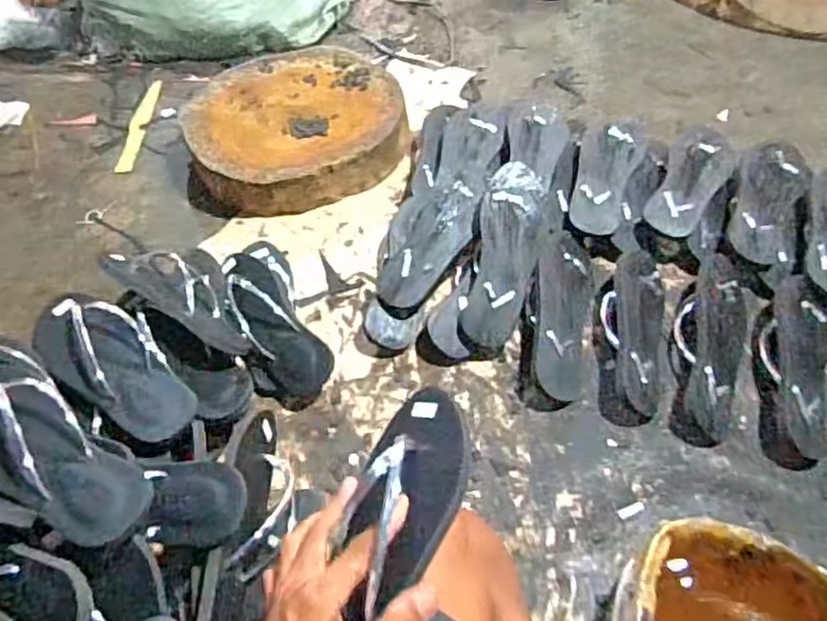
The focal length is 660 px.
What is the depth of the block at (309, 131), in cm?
114.1
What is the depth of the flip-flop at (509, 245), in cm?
88.8
